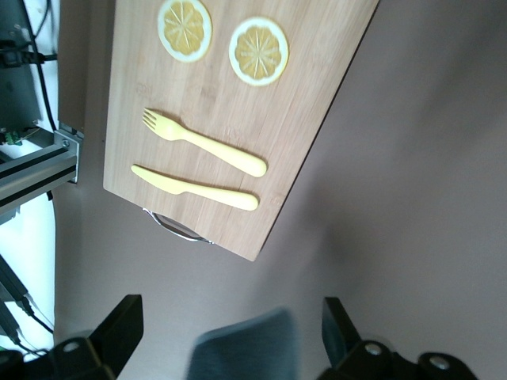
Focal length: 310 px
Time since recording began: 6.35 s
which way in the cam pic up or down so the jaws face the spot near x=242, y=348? down
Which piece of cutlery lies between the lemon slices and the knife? The yellow fork
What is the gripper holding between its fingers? Nothing
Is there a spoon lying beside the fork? No, there is no spoon beside the fork.
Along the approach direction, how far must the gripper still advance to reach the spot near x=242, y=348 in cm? 8.7
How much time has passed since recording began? 6.35 s
